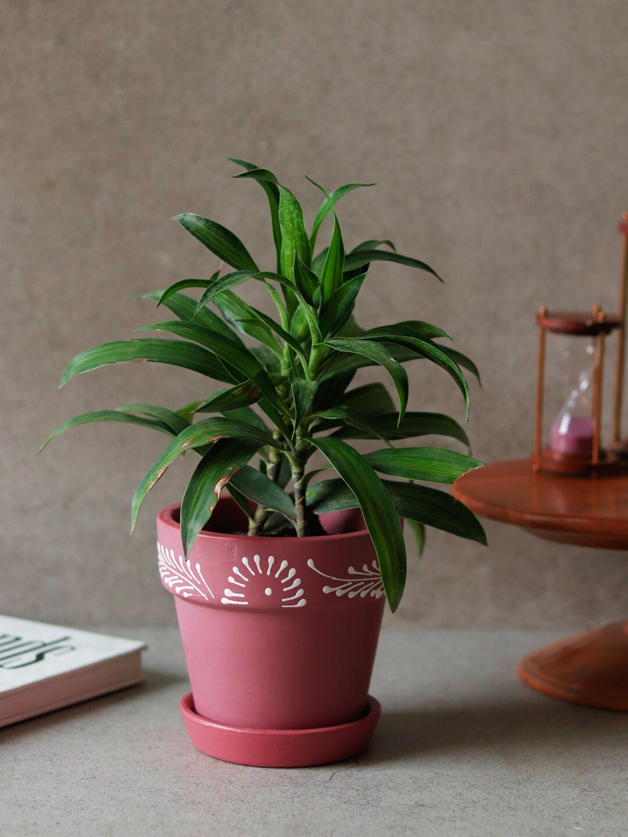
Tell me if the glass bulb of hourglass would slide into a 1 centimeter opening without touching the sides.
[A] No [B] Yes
A

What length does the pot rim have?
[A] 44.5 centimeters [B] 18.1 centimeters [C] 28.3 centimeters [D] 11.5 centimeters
D

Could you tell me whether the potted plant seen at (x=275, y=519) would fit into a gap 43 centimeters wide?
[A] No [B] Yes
B

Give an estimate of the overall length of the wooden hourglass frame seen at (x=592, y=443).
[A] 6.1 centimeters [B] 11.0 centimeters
B

